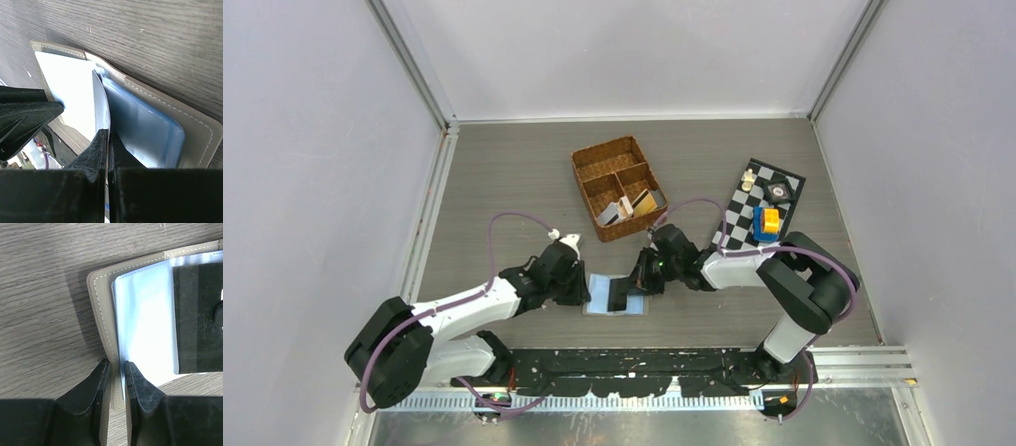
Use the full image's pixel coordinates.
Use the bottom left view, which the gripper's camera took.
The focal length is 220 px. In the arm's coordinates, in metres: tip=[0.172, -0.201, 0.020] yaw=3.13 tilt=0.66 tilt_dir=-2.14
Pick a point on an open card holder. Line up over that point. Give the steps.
Open card holder: pixel (101, 308)
Going straight down, the gripper lands at: (113, 362)
Gap right in the image: about -0.008 m
Gap up in the image: about 0.040 m
Image right, in the arm's axes = (cos(yaw), sin(yaw)) = (cos(3.13), sin(3.13)) = (-1.000, 0.012)
Image up, in the arm's axes = (-sin(yaw), cos(yaw)) = (-0.012, -1.000)
Move = gap right * image right + gap up * image up = -0.008 * (-1.000, 0.012) + 0.040 * (-0.012, -1.000) = (0.008, -0.040) m
Target = tip + move = (0.172, -0.201) + (0.008, -0.040) = (0.180, -0.241) m
Distance to move = sqrt(0.008^2 + (-0.040)^2) = 0.041 m
Lined up to begin with (within 0.02 m)? 0.041 >= 0.02, so no
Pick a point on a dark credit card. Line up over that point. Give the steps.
Dark credit card: pixel (204, 333)
Going straight down, the gripper lands at: (113, 362)
Gap right in the image: about 0.072 m
Gap up in the image: about 0.016 m
Image right, in the arm's axes = (cos(yaw), sin(yaw)) = (cos(3.13), sin(3.13)) = (-1.000, 0.012)
Image up, in the arm's axes = (-sin(yaw), cos(yaw)) = (-0.012, -1.000)
Move = gap right * image right + gap up * image up = 0.072 * (-1.000, 0.012) + 0.016 * (-0.012, -1.000) = (-0.072, -0.015) m
Target = tip + move = (0.172, -0.201) + (-0.072, -0.015) = (0.100, -0.216) m
Distance to move = sqrt((-0.072)^2 + (-0.015)^2) = 0.074 m
Lined up to begin with (within 0.02 m)? 0.074 >= 0.02, so no
